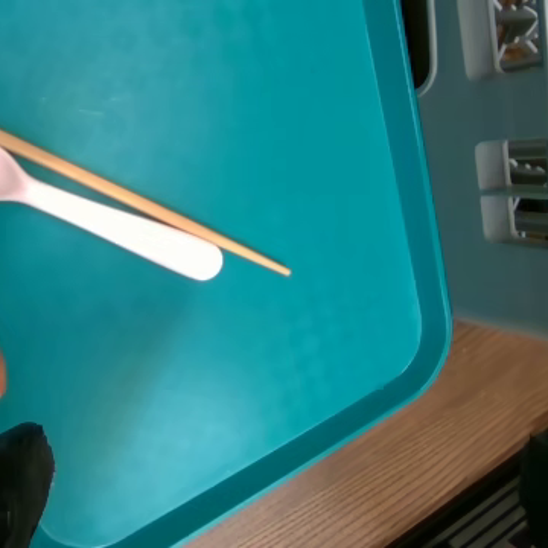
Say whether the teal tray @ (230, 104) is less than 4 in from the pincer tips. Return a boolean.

False

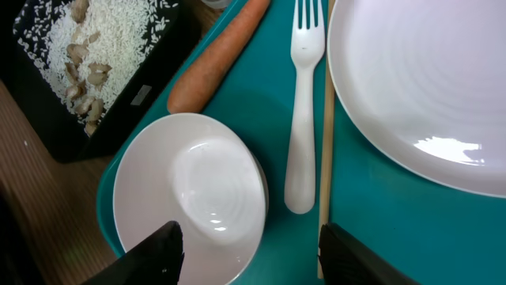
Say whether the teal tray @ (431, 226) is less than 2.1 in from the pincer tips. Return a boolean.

False

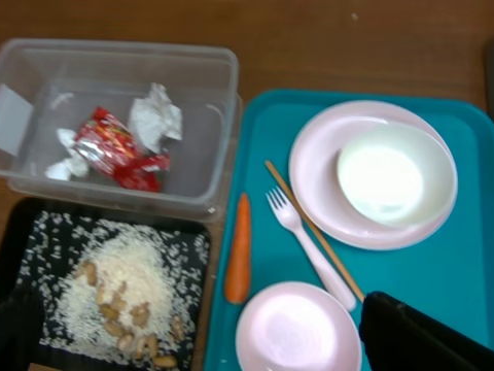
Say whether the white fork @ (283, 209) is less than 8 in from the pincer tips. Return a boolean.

False

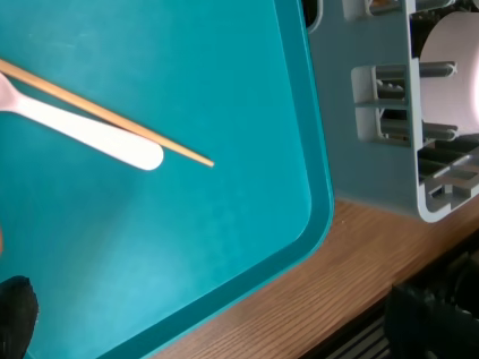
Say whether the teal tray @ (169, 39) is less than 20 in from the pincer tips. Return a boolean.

True

